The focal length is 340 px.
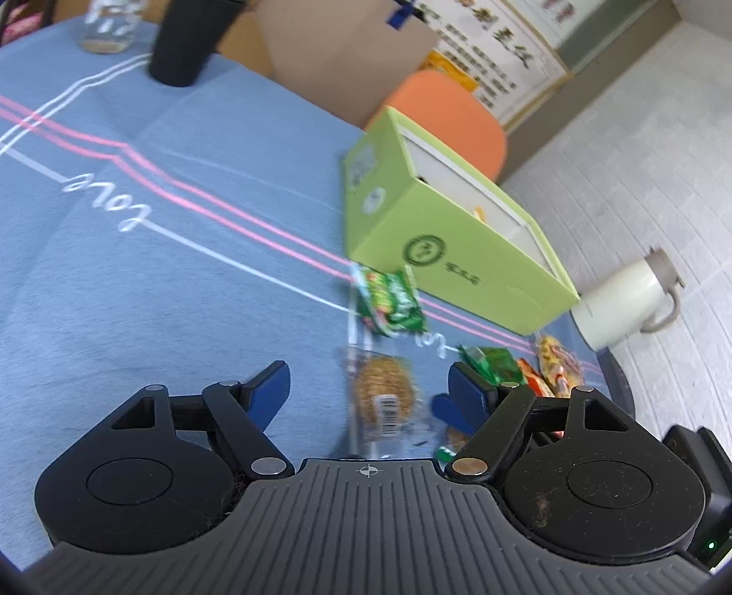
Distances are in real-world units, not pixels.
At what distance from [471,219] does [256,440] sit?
0.233m

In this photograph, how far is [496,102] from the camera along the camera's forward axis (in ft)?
3.230

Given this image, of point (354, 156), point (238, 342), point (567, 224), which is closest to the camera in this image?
point (238, 342)

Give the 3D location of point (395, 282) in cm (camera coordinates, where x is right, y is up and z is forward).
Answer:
(1.6, 0.4, 24.8)

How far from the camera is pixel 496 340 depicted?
14.08 inches

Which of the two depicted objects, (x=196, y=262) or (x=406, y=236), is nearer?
(x=196, y=262)

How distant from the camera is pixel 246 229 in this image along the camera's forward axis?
0.737 feet

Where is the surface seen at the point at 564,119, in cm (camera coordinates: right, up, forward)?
(69.0, 60.8, 98.4)

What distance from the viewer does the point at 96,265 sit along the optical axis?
137 millimetres

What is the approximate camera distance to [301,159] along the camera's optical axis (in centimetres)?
32.3

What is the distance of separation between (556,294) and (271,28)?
2.534 ft

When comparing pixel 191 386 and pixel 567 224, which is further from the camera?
pixel 567 224

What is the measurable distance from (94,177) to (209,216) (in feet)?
0.298

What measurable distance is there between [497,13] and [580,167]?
22.01 inches

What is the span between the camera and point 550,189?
0.995m

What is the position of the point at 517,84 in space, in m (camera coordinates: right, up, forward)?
(0.479, 0.678, 0.920)

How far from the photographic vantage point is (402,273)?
268mm

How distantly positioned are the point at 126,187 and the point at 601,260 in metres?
0.965

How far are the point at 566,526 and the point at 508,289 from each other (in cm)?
31.3

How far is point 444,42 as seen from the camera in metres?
0.833

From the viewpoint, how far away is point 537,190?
1.043 m

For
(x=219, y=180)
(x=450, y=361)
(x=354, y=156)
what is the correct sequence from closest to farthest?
(x=219, y=180) → (x=450, y=361) → (x=354, y=156)

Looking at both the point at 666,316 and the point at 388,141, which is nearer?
the point at 388,141
